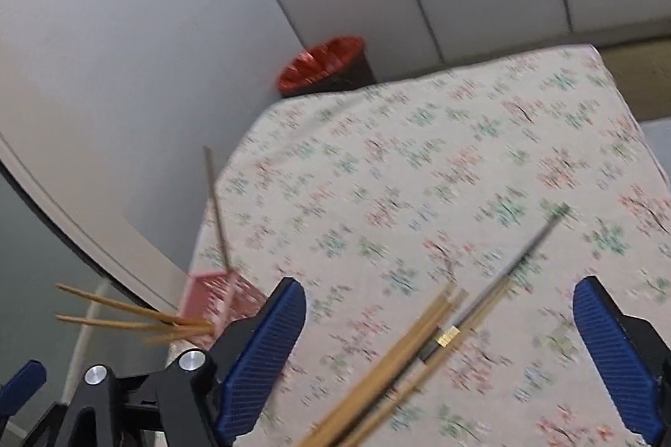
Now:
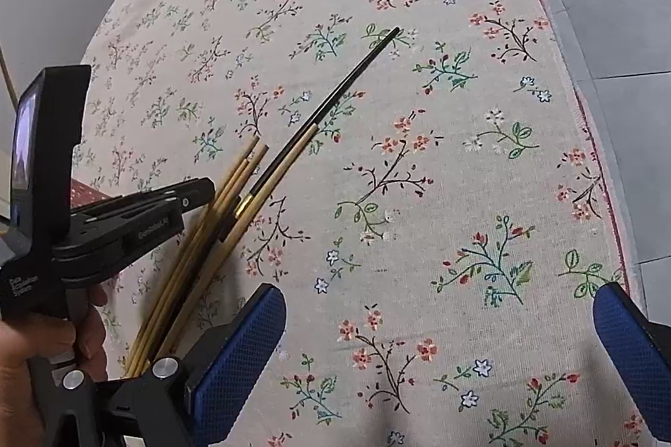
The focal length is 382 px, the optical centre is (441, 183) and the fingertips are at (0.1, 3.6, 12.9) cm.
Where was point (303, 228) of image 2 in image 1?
[505, 354]
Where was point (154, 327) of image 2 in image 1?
[334, 427]
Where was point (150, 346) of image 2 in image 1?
[327, 443]
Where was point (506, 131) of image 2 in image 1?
[653, 284]
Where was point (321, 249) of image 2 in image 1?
[522, 369]
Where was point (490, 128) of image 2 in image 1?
[642, 282]
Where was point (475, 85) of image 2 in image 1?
[629, 251]
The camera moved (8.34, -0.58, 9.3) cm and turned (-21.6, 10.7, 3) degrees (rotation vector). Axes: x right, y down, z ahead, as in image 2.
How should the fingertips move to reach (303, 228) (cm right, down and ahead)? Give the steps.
Match in image 1: (505, 354)
Lens distortion: too large to triangulate
Depth ≈ 22.2 cm
Right of the camera ≈ -8.4 cm
Down from the camera ≈ 2.8 cm
Offset = (right, down, depth) − fingertips = (-8.4, 2.8, 22.2) − (0.1, 3.6, 12.9) = (-8.5, -0.8, 9.3) cm
Between the fingers? no
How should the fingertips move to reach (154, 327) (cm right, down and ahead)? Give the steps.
Match in image 1: (334, 427)
Lens distortion: too large to triangulate
Depth ≈ 21.4 cm
Right of the camera ≈ -22.0 cm
Down from the camera ≈ 11.1 cm
Offset = (right, down, depth) − fingertips = (-22.0, 11.1, 21.4) − (0.1, 3.6, 12.9) = (-22.1, 7.5, 8.5) cm
Between the fingers? no
